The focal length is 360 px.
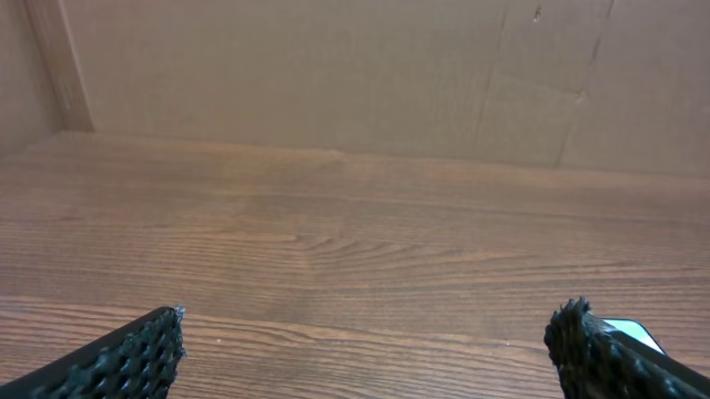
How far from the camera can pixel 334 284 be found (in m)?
0.34

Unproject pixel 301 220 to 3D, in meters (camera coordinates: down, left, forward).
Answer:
(0.024, 0.065, 0.434)

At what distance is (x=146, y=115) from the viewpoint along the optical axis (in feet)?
2.04

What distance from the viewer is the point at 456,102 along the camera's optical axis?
1.899ft

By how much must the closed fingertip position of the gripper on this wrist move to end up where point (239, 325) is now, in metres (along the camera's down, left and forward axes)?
(0.070, 0.096, 0.203)

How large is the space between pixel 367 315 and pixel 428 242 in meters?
0.13

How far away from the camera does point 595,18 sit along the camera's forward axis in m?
0.51

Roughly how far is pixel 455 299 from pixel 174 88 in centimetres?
54.9

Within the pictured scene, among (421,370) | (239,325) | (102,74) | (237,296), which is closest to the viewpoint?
(421,370)

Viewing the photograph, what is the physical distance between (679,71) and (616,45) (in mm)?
109

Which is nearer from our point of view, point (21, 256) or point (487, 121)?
point (21, 256)

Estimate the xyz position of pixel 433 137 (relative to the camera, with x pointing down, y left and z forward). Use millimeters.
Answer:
(-106, -131, 609)

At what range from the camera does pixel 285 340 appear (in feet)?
0.94

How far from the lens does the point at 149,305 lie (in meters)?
0.31

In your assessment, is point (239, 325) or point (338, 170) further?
point (338, 170)

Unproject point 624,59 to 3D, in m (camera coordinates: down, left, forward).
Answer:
(-0.211, -0.402, 0.533)

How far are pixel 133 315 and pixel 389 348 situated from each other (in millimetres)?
216

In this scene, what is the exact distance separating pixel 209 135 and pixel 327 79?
0.23 meters

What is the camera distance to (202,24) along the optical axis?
0.55 m

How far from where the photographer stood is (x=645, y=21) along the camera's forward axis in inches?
20.02

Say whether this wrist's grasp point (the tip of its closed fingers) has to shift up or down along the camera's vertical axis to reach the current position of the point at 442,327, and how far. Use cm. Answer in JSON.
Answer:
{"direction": "down", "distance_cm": 7.5}

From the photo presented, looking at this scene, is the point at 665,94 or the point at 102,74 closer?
the point at 665,94

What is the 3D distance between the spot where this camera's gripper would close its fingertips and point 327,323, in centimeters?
22.3

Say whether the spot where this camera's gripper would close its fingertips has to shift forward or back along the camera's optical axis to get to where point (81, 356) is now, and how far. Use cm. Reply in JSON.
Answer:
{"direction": "back", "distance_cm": 3.2}

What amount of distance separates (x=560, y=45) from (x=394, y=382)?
1.737ft

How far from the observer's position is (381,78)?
0.57 metres

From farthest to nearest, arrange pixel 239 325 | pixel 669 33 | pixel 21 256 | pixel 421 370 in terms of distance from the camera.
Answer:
pixel 669 33 > pixel 21 256 > pixel 239 325 > pixel 421 370
